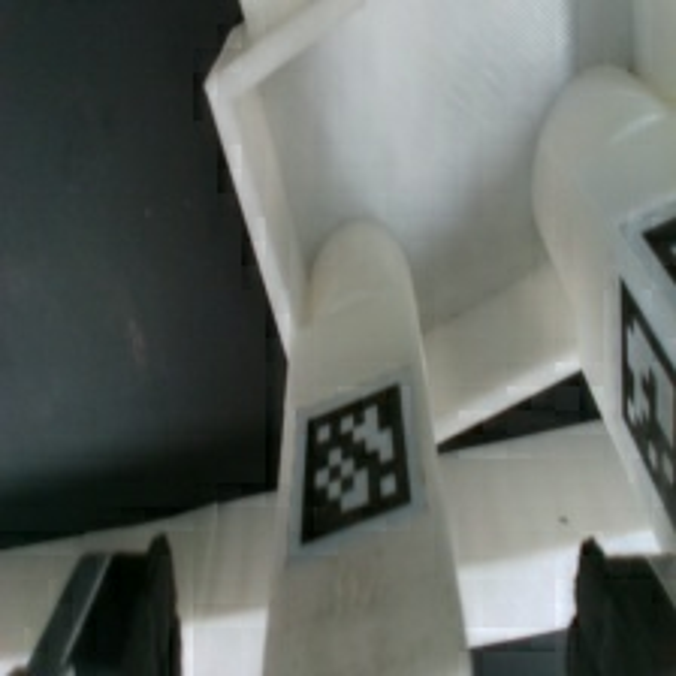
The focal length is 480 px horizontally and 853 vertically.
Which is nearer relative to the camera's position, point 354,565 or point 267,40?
point 354,565

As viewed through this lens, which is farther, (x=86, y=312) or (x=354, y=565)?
(x=86, y=312)

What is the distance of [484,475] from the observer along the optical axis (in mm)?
158

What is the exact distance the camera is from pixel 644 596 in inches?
2.76

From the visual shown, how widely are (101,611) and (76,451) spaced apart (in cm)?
10.9

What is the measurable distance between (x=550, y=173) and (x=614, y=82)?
19 mm

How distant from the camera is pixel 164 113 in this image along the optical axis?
13.2 centimetres

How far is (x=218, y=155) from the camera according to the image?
136 mm

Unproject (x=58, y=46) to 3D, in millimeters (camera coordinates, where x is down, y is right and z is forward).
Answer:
(-43, -75, 126)

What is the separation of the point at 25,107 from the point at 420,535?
125 mm

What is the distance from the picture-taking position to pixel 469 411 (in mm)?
137

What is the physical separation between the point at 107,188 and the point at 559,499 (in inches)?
5.71

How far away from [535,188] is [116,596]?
11.9cm

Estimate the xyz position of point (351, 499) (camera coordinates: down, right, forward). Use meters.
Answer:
(0.017, 0.002, 0.084)

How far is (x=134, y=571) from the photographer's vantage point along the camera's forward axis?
0.253 feet

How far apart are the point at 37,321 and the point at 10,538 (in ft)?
0.190

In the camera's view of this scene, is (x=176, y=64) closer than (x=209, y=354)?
Yes

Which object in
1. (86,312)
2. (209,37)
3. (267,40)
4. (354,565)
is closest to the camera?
(354,565)

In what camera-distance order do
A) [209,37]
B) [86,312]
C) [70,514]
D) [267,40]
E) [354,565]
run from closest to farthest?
1. [354,565]
2. [267,40]
3. [209,37]
4. [86,312]
5. [70,514]

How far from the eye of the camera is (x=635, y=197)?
102 millimetres

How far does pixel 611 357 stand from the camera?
0.344ft

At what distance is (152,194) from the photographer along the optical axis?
13.9 centimetres

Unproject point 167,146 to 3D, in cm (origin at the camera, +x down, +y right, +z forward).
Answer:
(-3.0, -4.9, 13.5)
